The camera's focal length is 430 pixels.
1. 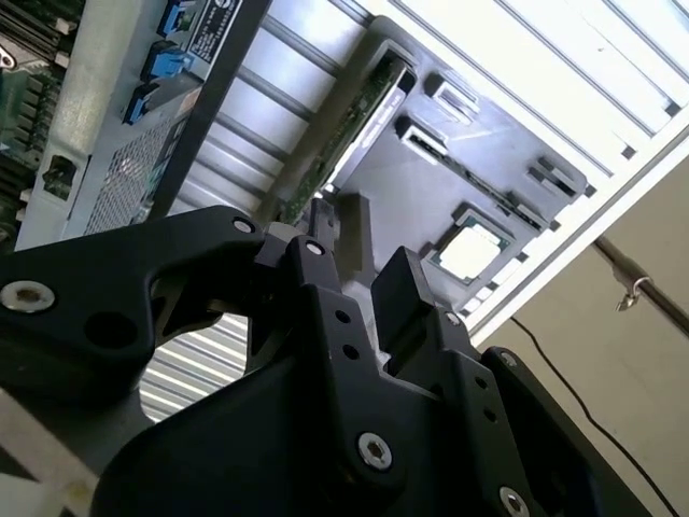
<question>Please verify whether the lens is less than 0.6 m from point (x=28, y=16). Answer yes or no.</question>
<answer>Yes.</answer>
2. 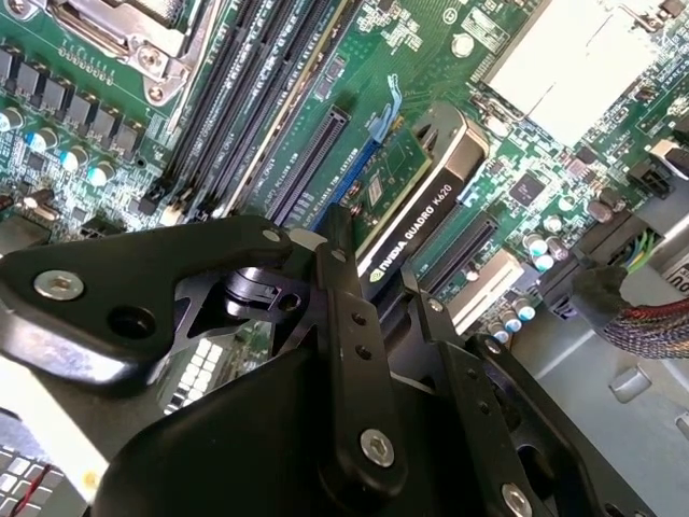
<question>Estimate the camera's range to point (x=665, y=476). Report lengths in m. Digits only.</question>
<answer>0.137</answer>
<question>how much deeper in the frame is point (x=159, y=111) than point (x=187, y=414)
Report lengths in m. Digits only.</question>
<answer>0.115</answer>
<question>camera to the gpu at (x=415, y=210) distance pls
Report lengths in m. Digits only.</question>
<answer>0.118</answer>
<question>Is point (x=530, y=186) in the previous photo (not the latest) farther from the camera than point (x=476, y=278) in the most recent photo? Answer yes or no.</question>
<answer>Yes.</answer>
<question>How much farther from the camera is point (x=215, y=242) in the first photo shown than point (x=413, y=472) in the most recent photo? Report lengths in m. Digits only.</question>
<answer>0.026</answer>
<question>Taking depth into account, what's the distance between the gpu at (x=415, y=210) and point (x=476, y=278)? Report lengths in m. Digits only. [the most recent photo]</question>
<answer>0.094</answer>
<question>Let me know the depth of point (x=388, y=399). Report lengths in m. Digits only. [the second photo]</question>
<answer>0.073</answer>
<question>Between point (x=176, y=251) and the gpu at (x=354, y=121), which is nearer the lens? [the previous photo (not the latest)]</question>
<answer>point (x=176, y=251)</answer>
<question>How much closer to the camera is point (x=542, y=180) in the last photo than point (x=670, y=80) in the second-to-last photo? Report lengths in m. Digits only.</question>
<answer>0.131</answer>
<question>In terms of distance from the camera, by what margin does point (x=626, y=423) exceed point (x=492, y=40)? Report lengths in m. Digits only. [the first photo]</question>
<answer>1.551</answer>
